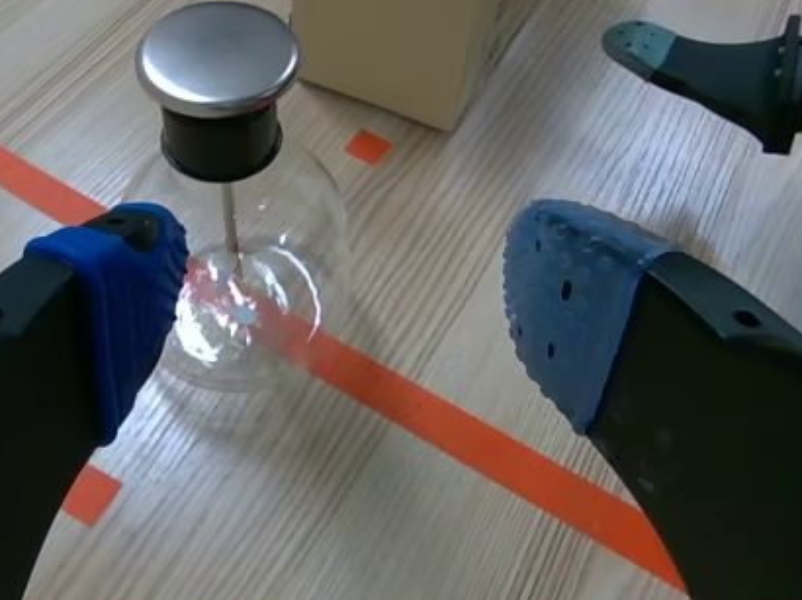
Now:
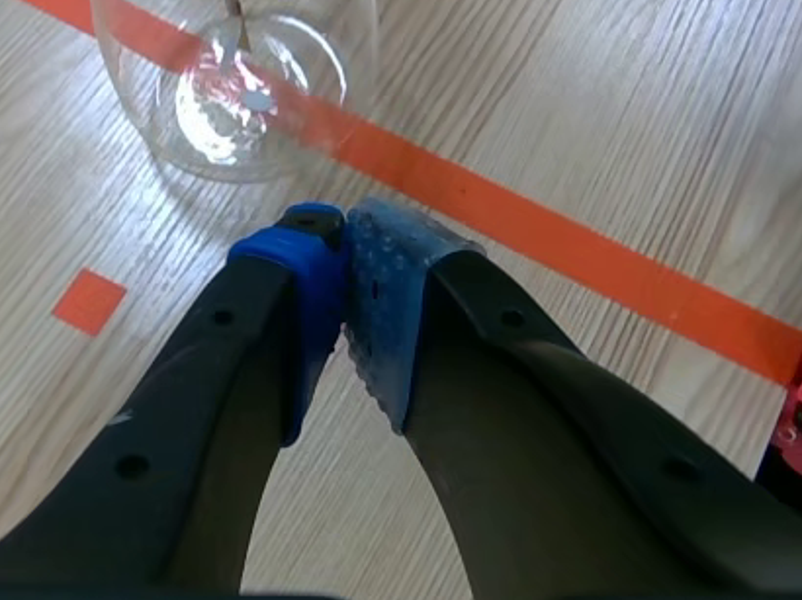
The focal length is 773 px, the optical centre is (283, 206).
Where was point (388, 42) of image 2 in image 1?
[357, 269]
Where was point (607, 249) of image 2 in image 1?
[539, 463]
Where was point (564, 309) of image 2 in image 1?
[503, 517]
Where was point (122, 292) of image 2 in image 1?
[118, 486]
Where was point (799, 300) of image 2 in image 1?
hidden
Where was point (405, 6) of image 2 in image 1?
[372, 239]
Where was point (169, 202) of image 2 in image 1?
[164, 404]
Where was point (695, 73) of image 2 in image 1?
hidden
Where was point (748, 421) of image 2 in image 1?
out of view
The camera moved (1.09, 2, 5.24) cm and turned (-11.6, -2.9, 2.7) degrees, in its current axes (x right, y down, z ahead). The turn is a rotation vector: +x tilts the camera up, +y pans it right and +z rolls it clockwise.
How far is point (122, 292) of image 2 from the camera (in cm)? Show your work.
Match in image 1: (118, 486)
Lens distortion: small
Without the rotation = (118, 486) rotated by (11.6, 2.9, -2.7) degrees = (175, 323)
Parallax in x = 175 - 122 = 53 px
Pixels from centre = 175 - 283 = -108 px
Depth = (focal length * move right - pixels from centre * move ahead) / parallax = (773 * 1.09 - (-108) * 5.24) / 53 = (842.57 - (-565.92)) / 53 = 1408.49 / 53 = 26.6 cm
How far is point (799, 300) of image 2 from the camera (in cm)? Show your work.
Match in image 1: hidden, so can't triangulate
Depth: about 24.6 cm
